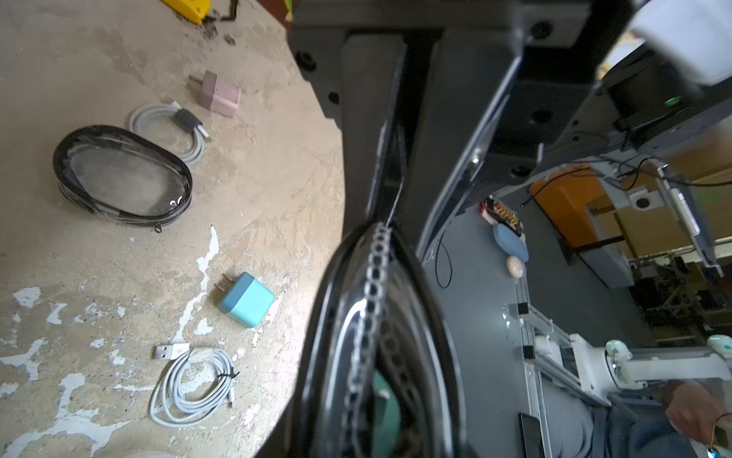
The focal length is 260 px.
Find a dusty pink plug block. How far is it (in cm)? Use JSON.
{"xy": [219, 96], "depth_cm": 34.4}
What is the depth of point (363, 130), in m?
0.073
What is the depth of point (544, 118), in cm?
9.4
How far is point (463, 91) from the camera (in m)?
0.064
